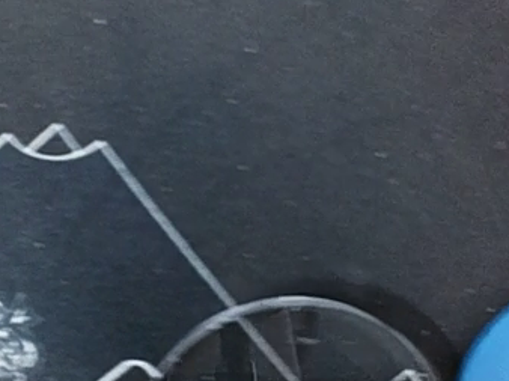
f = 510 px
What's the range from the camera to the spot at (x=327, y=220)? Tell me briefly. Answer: Estimated at 9.4 cm.
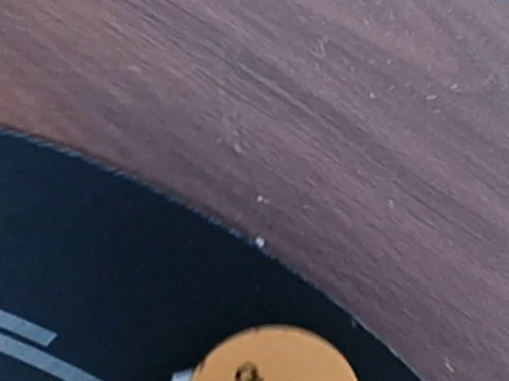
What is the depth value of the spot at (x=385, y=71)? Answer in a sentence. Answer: I'd estimate 15.8 cm.
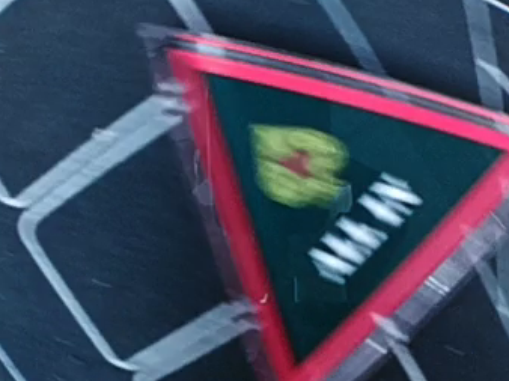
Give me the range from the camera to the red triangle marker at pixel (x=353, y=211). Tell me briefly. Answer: Approximately 8.1 cm.
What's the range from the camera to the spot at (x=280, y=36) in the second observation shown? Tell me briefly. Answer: Estimated at 15.3 cm.
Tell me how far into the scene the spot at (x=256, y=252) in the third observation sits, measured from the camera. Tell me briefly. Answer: 8.3 cm from the camera.
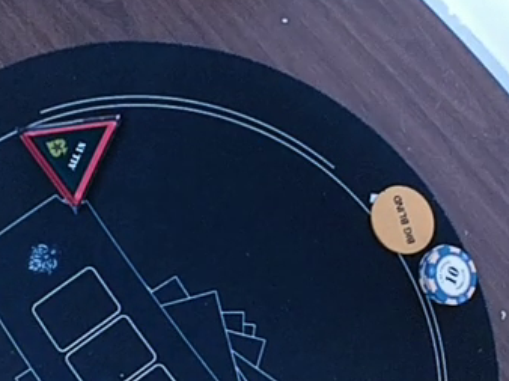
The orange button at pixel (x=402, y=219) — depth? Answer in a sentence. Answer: It's 34.4 cm away.
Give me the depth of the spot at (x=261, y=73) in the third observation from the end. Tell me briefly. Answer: About 14.8 cm from the camera.
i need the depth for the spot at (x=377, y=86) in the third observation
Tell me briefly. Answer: Around 7.9 cm.
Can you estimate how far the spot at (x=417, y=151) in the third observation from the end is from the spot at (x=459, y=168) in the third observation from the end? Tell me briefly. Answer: About 1.6 cm apart.
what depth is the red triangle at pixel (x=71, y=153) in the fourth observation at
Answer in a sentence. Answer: That's 31.0 cm.
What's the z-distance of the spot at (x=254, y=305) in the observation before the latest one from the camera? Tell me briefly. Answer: Around 8.5 cm.
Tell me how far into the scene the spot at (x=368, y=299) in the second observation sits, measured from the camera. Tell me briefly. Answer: Roughly 14.0 cm from the viewpoint.
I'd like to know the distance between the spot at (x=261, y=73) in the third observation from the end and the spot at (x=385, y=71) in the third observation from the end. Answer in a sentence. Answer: The distance is about 4.1 cm.
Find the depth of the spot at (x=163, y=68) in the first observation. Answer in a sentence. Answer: The camera is 9.5 cm from the spot at (x=163, y=68) in the first observation.
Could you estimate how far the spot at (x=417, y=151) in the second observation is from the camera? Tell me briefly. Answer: Roughly 15.4 cm.
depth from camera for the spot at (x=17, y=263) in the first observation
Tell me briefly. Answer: Looks like 9.2 cm.
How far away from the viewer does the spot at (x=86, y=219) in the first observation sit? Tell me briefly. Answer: 9.3 cm from the camera.
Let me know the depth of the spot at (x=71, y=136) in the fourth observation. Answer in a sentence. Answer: It's 31.4 cm away.
